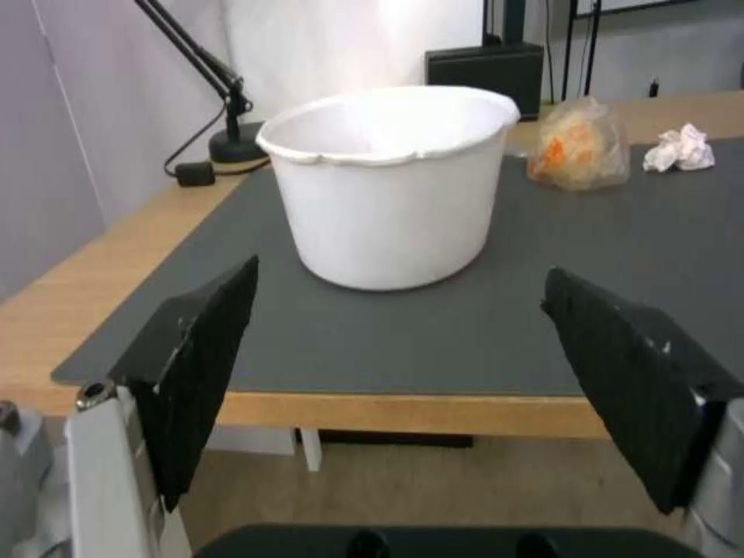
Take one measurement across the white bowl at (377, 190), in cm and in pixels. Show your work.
Real size ≈ 17.3 cm
Edges: (285, 207), (499, 169)
Apparent size = √((499 - 285)² + (207 - 169)²) = 217 px
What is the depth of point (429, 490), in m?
1.039
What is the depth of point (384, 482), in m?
1.069
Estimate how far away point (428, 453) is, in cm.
112.1
